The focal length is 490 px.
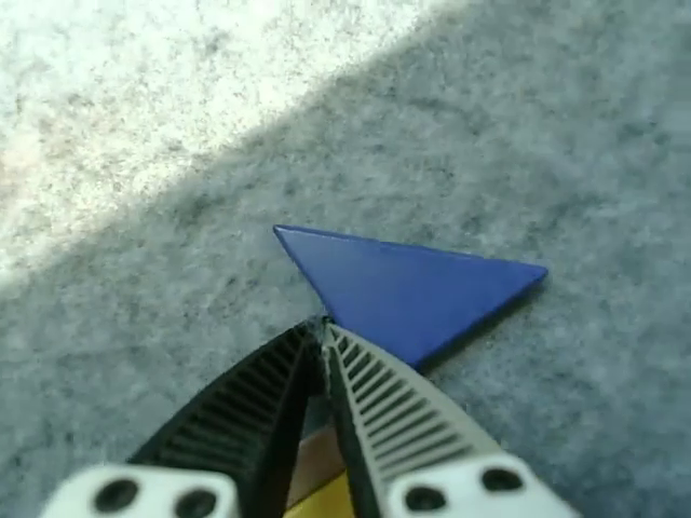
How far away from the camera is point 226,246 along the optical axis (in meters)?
0.129

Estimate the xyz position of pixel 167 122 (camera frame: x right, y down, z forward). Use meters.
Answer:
(-0.049, -0.038, 0.134)

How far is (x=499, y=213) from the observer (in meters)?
0.124

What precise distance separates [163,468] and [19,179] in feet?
0.333

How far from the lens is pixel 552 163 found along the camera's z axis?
0.405 ft

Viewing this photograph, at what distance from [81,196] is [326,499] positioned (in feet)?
0.332

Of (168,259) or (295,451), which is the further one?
(168,259)

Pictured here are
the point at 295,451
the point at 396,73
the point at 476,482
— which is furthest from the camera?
the point at 396,73

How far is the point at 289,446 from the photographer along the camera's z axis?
0.103 meters

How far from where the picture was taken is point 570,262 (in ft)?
0.396

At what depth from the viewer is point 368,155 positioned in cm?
12.8

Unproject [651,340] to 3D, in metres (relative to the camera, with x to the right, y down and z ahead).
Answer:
(0.073, 0.019, 0.117)

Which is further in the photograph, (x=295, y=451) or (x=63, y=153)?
(x=63, y=153)

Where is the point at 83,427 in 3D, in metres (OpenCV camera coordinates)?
(-0.068, 0.044, 0.128)

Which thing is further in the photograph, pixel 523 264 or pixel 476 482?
pixel 523 264

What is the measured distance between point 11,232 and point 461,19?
0.443 feet

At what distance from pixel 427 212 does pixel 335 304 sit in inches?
1.33

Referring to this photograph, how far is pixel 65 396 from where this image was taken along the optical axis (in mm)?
129

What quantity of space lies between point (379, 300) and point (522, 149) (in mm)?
53

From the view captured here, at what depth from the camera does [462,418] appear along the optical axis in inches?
3.55

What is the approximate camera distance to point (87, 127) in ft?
0.444

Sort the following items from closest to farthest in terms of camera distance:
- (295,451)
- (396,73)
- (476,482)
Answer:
1. (476,482)
2. (295,451)
3. (396,73)

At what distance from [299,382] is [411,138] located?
2.67 inches
